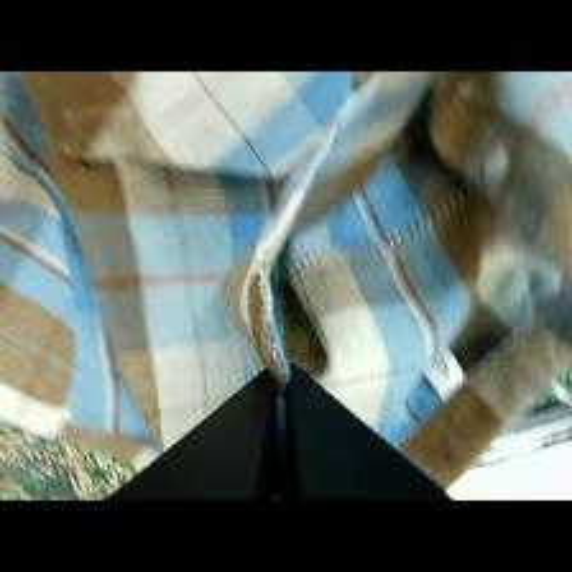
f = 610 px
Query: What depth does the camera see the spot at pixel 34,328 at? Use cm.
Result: about 31.0 cm
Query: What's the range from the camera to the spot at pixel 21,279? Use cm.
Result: about 30.5 cm
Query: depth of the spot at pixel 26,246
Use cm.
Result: about 30.1 cm
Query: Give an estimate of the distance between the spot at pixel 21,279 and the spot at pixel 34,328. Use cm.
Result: about 2.5 cm
